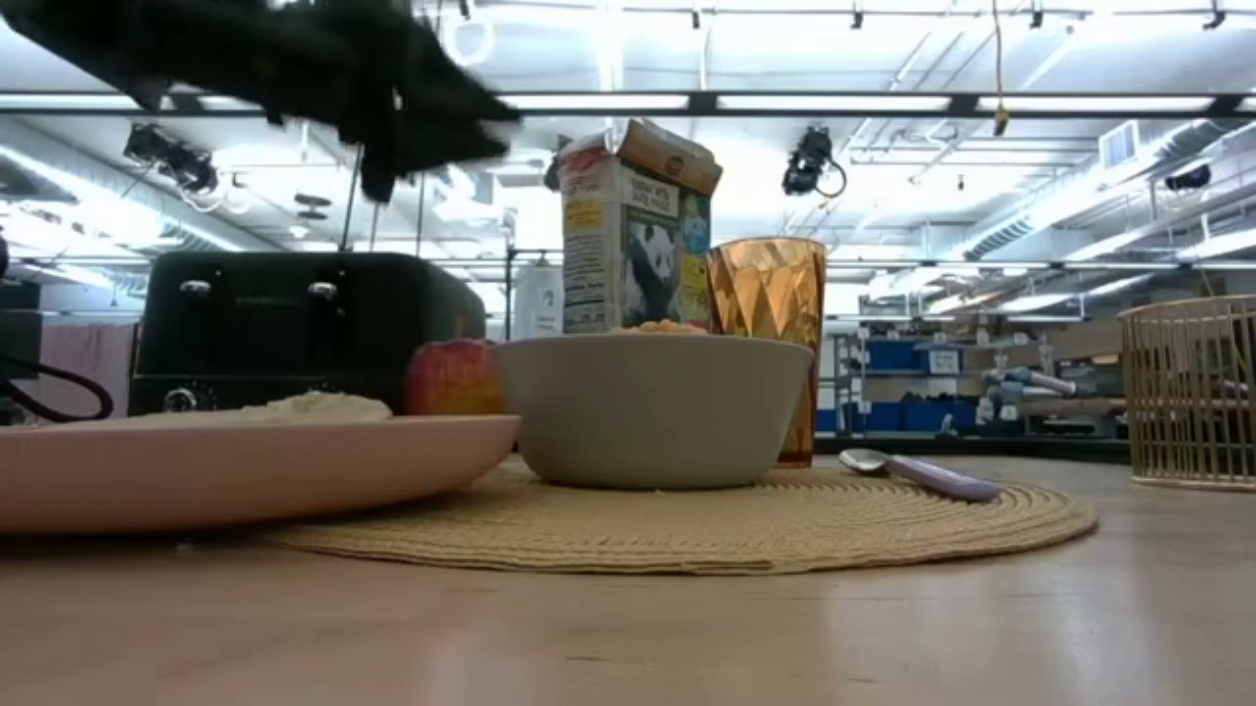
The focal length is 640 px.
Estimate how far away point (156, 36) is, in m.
0.342
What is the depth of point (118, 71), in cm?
34.2
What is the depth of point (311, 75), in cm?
36.1
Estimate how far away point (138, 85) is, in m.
0.347
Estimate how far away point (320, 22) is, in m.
0.375
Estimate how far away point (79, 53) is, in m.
0.357
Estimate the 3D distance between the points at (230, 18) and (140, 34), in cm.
4.6
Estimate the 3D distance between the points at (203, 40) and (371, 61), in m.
0.102
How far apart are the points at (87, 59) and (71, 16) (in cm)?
2.3
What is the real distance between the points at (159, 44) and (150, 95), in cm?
3.2
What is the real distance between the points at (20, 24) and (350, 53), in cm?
19.0
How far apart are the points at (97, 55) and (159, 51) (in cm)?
4.9
